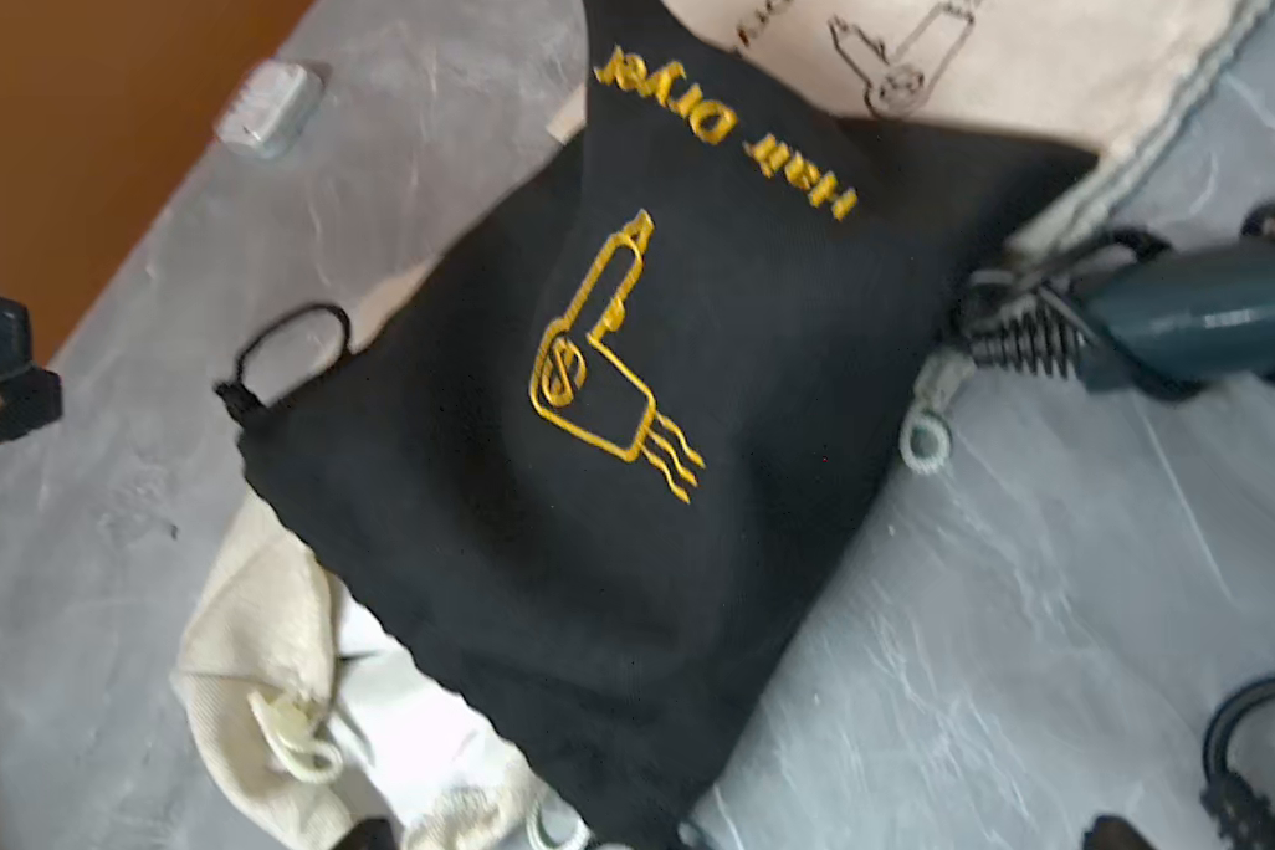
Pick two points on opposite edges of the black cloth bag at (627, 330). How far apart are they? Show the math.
True span: about 18.5 cm
Opposite edges: (446, 686), (760, 71)
Span in the image = sqrt((760 - 446)^2 + (686 - 71)^2) = 691 px
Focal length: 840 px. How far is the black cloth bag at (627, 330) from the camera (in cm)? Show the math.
Distance = focal length * true span / span in the image = 840 * 18.5 / 691 = 22.5 cm
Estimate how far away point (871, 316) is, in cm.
21.9
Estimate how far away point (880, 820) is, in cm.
22.6
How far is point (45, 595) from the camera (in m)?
0.43
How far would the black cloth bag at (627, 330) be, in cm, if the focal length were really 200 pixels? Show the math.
Distance = focal length * true span / span in the image = 200 * 18.5 / 691 = 5.4 cm
